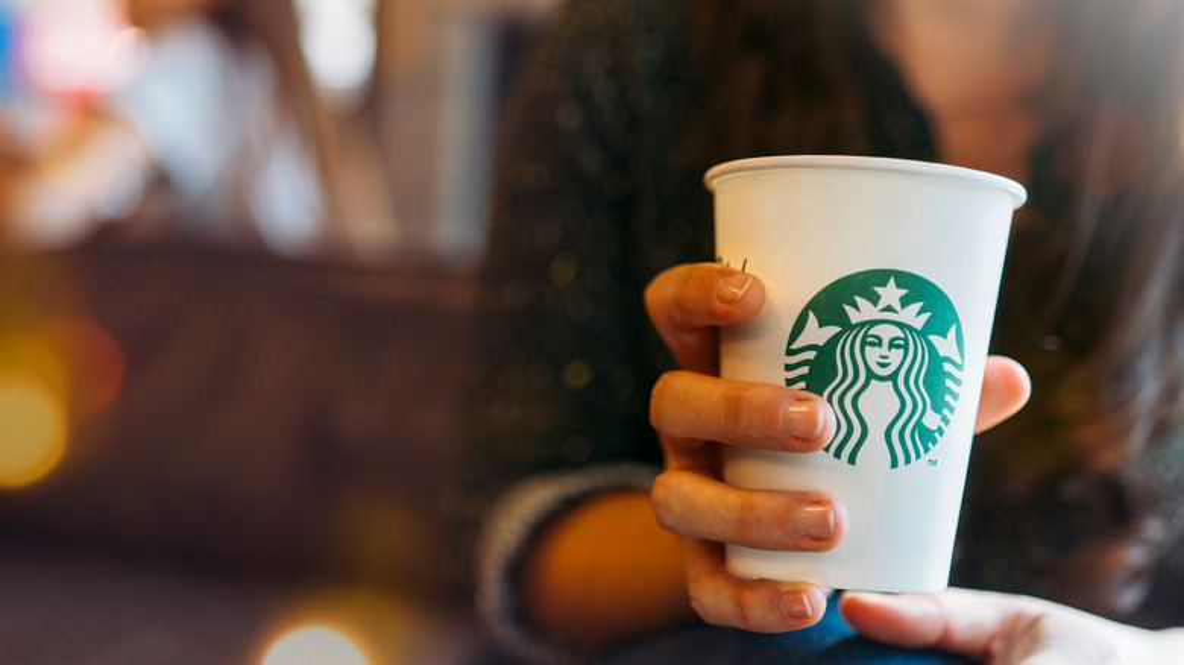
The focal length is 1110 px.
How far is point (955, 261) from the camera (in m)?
0.309
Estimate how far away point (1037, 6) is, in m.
0.384
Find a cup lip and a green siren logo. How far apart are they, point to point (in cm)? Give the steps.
Cup lip: pixel (864, 164), depth ~ 30.4 cm
Green siren logo: pixel (881, 365), depth ~ 30.0 cm
Difference across the image ~ 5.5 cm
Depth difference = 30.4 - 30.0 = 0.4 cm
Distance = sqrt(difference across the image**2 + depth difference**2) = sqrt(5.5**2 + 0.4**2) = 5.5 cm
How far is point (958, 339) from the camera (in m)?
0.309
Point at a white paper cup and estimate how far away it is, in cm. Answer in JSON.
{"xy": [865, 345], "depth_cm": 30.0}
